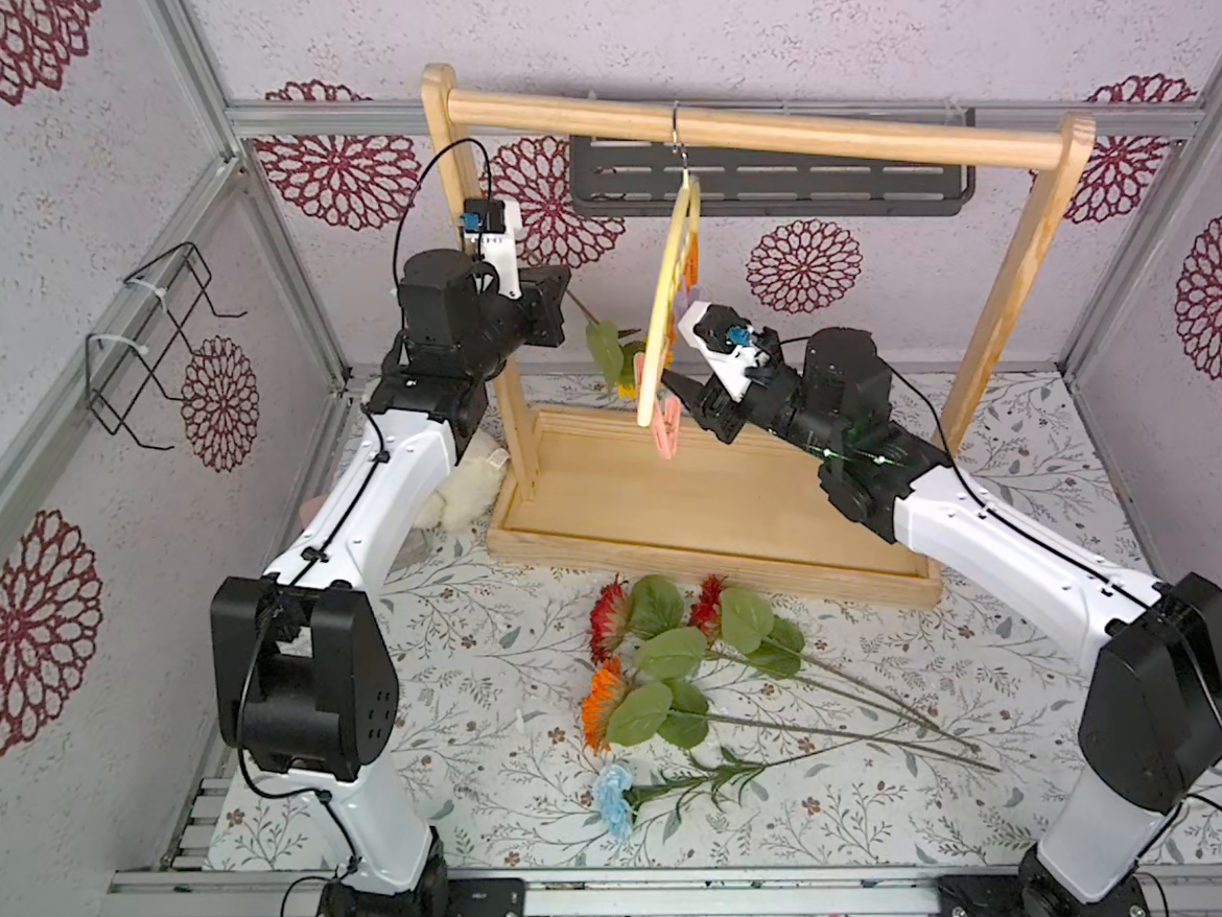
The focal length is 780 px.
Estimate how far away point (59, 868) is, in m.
0.717
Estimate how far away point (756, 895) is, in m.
0.785
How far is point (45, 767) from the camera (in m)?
0.703
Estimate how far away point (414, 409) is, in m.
0.619
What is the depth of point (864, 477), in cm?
61.4
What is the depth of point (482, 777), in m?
0.847
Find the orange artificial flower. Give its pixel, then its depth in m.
(617, 710), 0.818 m
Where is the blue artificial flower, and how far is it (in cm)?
(615, 796), 78.8 cm
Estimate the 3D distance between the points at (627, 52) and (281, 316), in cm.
62.9
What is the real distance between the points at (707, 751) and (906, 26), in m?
0.847
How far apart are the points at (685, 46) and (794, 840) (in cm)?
88.3
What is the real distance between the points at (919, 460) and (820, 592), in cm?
38.9
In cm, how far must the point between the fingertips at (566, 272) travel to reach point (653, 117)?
23.6
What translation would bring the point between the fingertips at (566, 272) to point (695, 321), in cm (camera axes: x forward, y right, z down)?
-19.0, 13.2, 8.2
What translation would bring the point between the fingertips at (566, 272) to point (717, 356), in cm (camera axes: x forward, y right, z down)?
-18.3, 15.0, 11.1
